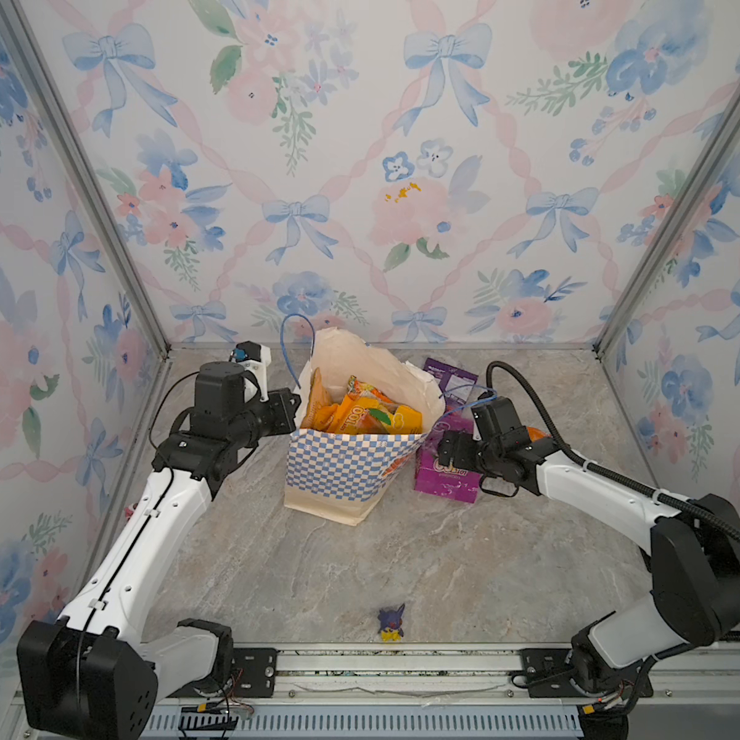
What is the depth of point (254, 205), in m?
0.971
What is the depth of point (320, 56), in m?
0.775
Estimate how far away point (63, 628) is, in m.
0.400
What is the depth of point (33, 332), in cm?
77.8
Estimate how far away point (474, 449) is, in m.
0.813
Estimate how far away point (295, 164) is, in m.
0.910
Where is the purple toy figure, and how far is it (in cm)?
(390, 621), 75.8 cm
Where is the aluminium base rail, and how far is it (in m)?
(324, 690), 0.741 m
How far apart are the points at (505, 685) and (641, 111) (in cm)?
102.7
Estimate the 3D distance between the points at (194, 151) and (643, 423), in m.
1.157
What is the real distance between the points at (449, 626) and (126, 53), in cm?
111.4
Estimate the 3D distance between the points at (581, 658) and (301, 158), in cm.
97.7
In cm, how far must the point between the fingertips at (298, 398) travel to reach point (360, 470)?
16.3
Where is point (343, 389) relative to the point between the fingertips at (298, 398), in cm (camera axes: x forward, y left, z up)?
23.1, -7.0, 1.7
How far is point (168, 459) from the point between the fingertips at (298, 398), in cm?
28.8
